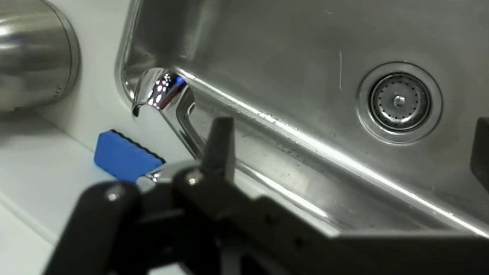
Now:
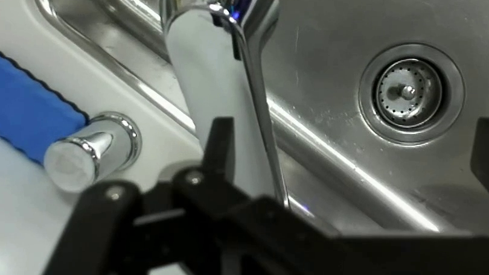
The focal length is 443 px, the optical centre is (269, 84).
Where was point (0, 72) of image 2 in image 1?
[114, 141]
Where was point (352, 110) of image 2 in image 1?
[356, 122]
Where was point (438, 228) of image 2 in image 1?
[442, 208]
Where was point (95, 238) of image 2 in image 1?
on the gripper
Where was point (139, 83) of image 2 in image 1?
hidden
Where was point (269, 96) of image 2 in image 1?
[289, 125]
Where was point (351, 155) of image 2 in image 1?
[364, 159]
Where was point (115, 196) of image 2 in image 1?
on the gripper
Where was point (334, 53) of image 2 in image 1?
[331, 83]
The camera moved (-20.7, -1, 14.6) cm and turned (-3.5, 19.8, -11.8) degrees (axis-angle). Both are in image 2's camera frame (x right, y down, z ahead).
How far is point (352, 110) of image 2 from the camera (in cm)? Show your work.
Same point in image 1: (356, 122)
Lens distortion: small
With the camera's turn undone = (356, 122) rotated by (3.5, -19.8, 11.8) degrees = (196, 96)
Parallax in x = 196 − 352 = -156 px
Pixels from centre = 196 − 269 = -73 px
Depth = (focal length × move right − pixels from centre × move ahead) ÷ parallax = (443 × (-20.7) − (-73) × 14.6) ÷ (-156) = (-9170.1 − (-1065.8)) ÷ (-156) = -8104.3 ÷ (-156) = 52.0 cm
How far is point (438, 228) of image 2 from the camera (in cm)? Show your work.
Same point in image 1: (442, 208)
Lens distortion: small
With the camera's turn undone = (442, 208) rotated by (3.5, -19.8, 11.8) degrees = (257, 188)
Parallax in x = 257 − 438 = -181 px
Pixels from centre = 257 − 269 = -12 px
Depth = (focal length × move right − pixels from centre × move ahead) ÷ parallax = (443 × (-20.7) − (-12) × 14.6) ÷ (-181) = (-9170.1 − (-175.2)) ÷ (-181) = -8994.9 ÷ (-181) = 49.7 cm
